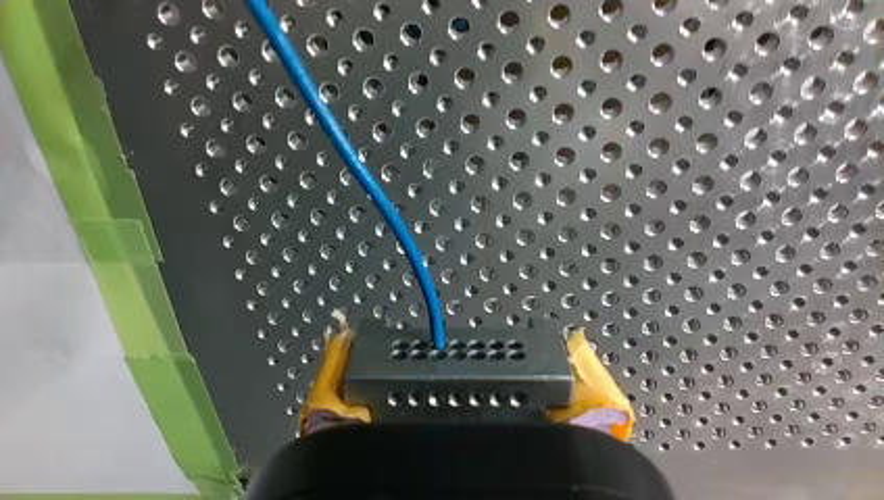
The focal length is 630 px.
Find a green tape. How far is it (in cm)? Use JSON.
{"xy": [57, 82], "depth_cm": 28.3}
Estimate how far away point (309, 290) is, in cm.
33.5
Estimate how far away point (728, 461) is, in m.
0.378
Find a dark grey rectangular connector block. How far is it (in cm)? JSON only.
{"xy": [499, 378], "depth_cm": 11.2}
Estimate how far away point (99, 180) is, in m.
0.309
